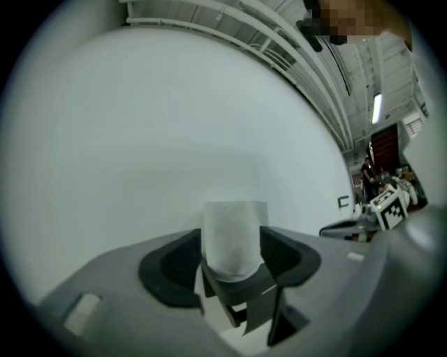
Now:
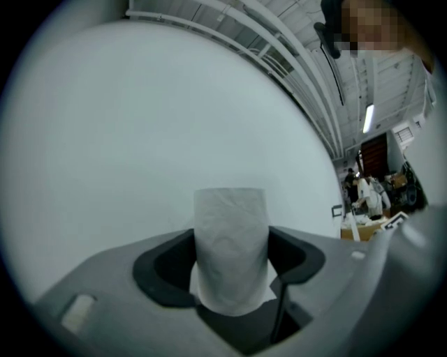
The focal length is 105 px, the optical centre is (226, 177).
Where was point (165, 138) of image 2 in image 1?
[183, 131]
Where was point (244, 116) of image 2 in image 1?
[246, 111]
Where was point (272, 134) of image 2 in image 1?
[273, 126]
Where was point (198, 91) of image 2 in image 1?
[205, 92]
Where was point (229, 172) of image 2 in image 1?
[234, 157]
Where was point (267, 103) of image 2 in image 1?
[270, 97]
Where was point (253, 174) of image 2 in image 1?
[256, 160]
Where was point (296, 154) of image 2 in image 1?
[299, 144]
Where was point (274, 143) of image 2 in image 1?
[276, 134]
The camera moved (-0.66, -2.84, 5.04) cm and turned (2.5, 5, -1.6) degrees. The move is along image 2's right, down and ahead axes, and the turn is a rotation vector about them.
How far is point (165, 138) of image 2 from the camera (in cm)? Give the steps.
Same point in image 1: (183, 131)
Lens distortion: too large to triangulate
Estimated depth ≈ 15.6 cm
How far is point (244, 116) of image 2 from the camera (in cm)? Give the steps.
Same point in image 1: (246, 111)
Lens distortion: too large to triangulate
Estimated depth ≈ 30.9 cm
